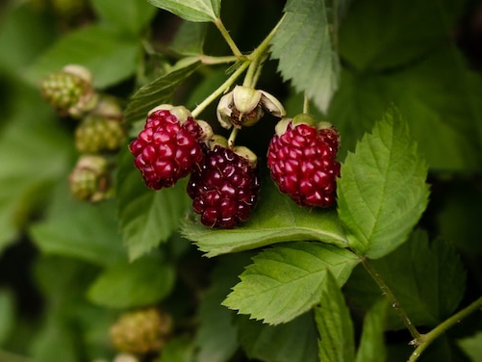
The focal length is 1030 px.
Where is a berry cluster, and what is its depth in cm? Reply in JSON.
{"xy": [237, 165], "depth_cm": 27.3}
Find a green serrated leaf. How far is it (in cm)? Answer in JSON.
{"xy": [267, 226], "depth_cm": 27.2}
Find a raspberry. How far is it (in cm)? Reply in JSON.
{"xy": [305, 162], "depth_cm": 26.2}
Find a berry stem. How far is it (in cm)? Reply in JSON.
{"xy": [239, 69], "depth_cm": 27.6}
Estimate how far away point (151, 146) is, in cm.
26.7
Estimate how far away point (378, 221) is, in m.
0.264
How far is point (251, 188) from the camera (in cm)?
27.7
